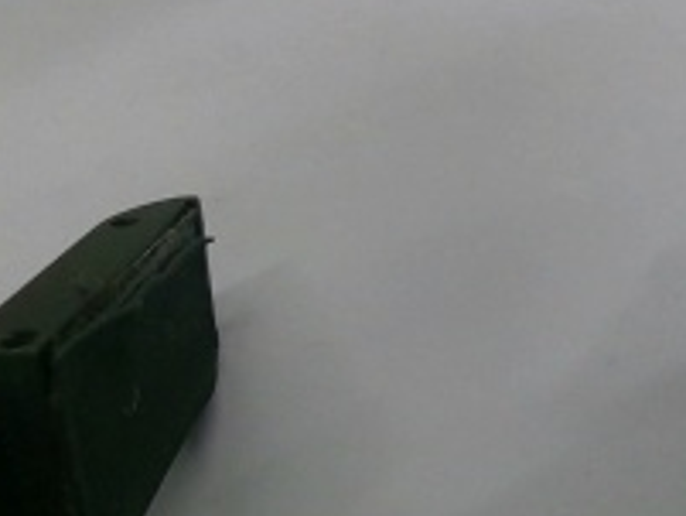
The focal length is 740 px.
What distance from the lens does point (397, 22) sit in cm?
13.2

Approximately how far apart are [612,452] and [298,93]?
7.6 centimetres

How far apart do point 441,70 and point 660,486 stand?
0.075m

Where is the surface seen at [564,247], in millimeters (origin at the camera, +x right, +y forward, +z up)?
(33, 108, 2)

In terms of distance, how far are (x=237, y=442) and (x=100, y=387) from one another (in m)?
0.036

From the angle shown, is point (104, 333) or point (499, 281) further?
point (499, 281)

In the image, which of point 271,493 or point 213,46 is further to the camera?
point 213,46

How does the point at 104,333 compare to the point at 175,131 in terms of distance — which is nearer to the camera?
the point at 104,333

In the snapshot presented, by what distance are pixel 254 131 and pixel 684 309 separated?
73mm

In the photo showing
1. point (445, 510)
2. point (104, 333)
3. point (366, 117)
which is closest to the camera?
point (104, 333)

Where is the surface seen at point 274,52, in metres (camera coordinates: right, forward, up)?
(-0.011, 0.131, 0.036)

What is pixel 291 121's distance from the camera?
0.408 ft

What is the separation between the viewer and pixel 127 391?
0.074 metres

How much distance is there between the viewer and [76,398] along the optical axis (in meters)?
0.065

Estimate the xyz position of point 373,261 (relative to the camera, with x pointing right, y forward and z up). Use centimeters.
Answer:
(0.5, 11.1, 0.0)

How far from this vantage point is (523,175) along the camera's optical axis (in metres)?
0.115

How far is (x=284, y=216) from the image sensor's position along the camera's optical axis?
0.116 meters

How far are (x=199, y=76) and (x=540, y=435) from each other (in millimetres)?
82

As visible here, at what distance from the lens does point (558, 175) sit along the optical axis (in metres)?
0.114

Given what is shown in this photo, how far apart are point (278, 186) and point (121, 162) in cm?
2.6

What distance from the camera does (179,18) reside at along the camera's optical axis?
13.7 centimetres

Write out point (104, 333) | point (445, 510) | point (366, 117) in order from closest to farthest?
1. point (104, 333)
2. point (445, 510)
3. point (366, 117)

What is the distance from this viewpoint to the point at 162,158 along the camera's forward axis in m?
0.124
